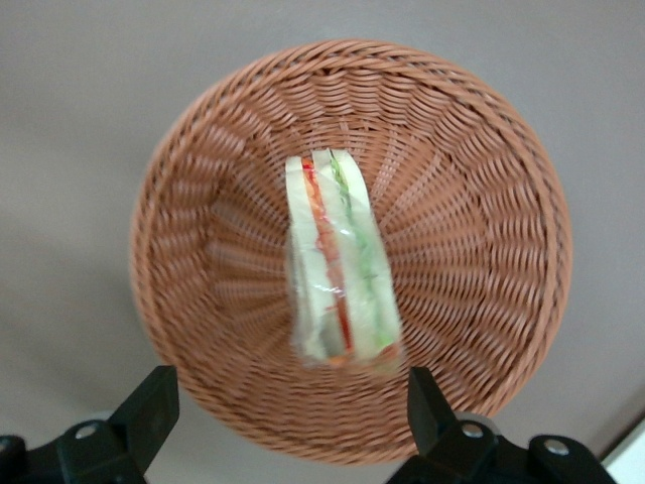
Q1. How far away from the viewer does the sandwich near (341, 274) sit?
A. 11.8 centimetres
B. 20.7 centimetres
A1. B

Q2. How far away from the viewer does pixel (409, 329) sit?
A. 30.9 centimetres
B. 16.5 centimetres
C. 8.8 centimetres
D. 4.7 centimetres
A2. A

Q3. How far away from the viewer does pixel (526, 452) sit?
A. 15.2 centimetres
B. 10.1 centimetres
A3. B

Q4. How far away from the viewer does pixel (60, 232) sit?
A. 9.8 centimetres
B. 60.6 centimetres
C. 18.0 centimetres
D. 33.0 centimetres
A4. D

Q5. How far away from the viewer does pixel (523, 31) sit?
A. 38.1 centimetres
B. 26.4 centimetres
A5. B

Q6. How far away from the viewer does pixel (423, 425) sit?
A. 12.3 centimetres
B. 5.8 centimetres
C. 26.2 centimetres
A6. A

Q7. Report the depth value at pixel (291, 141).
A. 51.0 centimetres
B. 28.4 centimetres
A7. B

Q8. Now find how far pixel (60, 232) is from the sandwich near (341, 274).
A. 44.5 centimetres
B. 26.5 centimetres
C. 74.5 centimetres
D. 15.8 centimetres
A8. B

